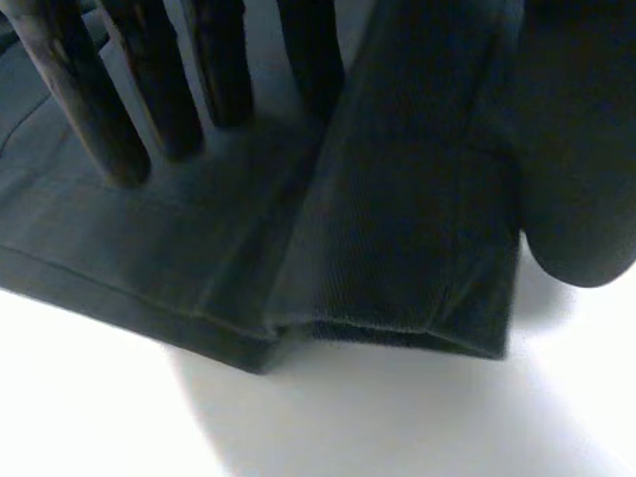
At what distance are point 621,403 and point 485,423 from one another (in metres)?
0.038

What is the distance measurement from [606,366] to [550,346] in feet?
0.052

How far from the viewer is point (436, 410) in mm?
160

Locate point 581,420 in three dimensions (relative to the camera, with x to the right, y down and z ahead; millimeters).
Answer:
(74, 51, 154)

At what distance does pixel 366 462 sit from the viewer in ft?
0.511

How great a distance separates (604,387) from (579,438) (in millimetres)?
17

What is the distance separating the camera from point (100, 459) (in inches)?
6.59

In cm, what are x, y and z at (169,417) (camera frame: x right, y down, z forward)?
(-4.7, 5.7, 17.1)

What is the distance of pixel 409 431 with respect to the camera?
158 millimetres

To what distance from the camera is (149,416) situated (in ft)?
0.566

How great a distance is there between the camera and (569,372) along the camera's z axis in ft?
0.528

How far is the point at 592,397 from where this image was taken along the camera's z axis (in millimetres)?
156

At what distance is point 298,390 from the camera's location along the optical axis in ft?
0.557

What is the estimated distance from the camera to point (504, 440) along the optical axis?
0.154 metres

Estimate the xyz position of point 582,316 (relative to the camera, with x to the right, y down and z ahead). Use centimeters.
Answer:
(8.1, 2.4, 17.0)
